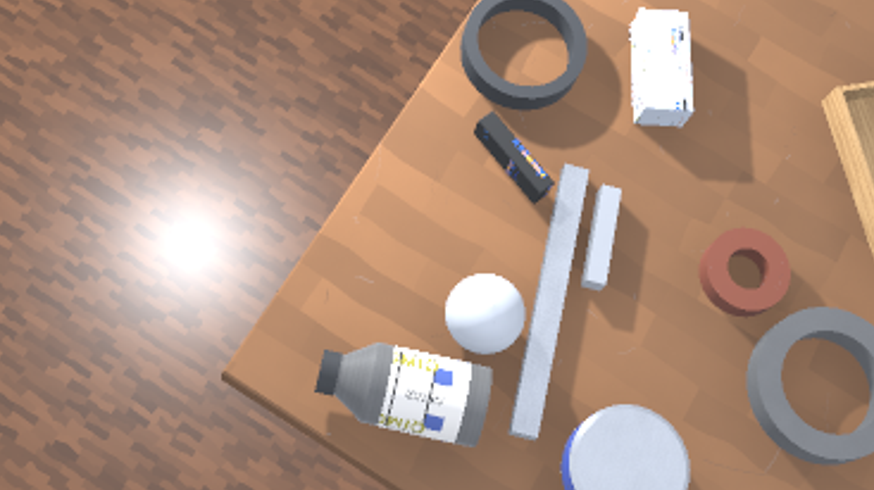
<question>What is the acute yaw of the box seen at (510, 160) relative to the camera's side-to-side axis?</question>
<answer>51°</answer>
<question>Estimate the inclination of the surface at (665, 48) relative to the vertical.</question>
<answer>90°</answer>
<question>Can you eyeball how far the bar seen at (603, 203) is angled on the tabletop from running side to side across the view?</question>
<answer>78°</answer>
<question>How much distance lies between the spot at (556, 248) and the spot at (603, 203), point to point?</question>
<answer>0.051 meters</answer>
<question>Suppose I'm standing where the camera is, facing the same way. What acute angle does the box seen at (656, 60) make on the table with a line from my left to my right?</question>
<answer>89°</answer>
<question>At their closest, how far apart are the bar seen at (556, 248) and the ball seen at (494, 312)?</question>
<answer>0.011 meters</answer>
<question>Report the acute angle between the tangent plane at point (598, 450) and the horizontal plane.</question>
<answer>0°</answer>
